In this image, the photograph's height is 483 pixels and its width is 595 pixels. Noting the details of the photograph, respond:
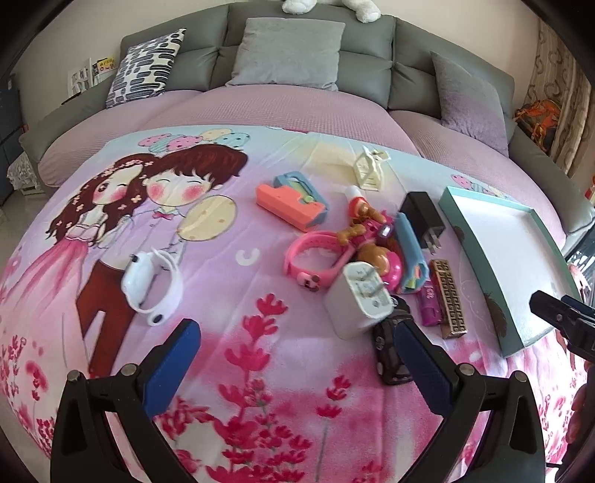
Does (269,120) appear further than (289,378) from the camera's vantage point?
Yes

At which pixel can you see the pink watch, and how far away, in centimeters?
(316, 260), 20.3 centimeters

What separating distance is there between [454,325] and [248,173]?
0.278m

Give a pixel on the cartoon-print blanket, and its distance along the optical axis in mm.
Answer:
(230,297), 171 mm

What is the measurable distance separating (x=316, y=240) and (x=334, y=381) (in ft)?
0.398

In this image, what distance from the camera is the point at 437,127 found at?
0.578 meters

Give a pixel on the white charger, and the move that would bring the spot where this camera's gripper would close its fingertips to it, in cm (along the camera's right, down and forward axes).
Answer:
(358, 301), offset (3.9, -0.7, 0.6)

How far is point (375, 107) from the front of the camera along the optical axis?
63.4 centimetres

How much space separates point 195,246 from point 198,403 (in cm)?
13.7

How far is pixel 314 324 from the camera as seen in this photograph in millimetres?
164

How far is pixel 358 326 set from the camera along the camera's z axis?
14.2 cm

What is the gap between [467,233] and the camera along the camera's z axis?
0.214 meters

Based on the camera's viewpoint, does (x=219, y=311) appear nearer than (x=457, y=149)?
Yes

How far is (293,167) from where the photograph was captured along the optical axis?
0.940 feet

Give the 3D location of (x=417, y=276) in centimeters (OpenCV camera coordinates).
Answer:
(10.3, 1.7, 17.4)

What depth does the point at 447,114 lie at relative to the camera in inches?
23.58

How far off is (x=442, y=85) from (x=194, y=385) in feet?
3.625

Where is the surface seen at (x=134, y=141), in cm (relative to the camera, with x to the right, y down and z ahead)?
(-32.7, -23.1, 33.1)

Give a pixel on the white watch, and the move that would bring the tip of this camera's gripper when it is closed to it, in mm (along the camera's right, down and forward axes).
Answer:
[151, 286], offset (-124, -8, 37)

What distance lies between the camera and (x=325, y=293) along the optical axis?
0.182 metres

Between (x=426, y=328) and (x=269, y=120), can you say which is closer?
(x=426, y=328)

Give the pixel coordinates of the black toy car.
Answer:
[391, 353]
